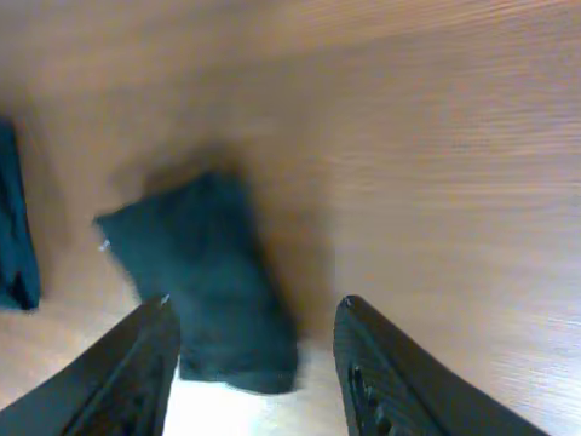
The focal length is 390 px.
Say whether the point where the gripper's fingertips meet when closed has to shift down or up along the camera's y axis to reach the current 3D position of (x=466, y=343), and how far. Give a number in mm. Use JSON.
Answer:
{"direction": "down", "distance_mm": 45}

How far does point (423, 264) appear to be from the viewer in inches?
10.33

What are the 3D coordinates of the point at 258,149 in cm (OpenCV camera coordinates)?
(-2.5, -5.2, 29.8)

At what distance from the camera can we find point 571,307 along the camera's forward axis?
0.232 m

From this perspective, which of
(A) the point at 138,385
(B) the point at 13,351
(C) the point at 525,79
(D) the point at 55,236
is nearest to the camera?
(A) the point at 138,385

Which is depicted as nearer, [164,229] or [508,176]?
[508,176]

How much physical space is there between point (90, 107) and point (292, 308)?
27.6 centimetres

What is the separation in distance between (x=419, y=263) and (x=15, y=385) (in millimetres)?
647

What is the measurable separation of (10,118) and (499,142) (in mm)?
503

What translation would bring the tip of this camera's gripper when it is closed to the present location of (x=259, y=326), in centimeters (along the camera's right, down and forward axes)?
(-1.4, 4.5, 19.2)

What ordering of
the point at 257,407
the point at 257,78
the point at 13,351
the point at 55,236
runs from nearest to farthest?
the point at 257,78 < the point at 257,407 < the point at 55,236 < the point at 13,351

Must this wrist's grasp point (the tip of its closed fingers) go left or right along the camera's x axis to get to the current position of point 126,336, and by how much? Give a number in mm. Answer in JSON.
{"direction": "left", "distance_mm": 22}

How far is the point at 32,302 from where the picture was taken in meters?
0.475

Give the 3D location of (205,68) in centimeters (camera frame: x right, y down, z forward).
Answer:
(-6.8, -11.8, 30.4)

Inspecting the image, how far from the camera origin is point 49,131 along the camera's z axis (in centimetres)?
40.8

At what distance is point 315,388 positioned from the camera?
0.320 metres

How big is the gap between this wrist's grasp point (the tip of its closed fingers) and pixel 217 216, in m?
0.197

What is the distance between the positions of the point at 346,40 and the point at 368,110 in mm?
47

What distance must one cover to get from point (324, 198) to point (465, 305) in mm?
113

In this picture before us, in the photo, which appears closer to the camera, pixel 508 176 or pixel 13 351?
pixel 508 176

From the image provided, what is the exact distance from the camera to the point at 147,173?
35.5 centimetres

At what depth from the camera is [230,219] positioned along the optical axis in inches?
11.15

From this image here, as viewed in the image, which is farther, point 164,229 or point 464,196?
point 164,229

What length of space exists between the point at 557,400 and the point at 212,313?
0.727 feet

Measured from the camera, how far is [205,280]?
0.930ft

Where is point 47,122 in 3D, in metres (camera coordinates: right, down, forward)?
(-0.267, -0.105, 0.407)

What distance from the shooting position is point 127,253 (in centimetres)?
29.8
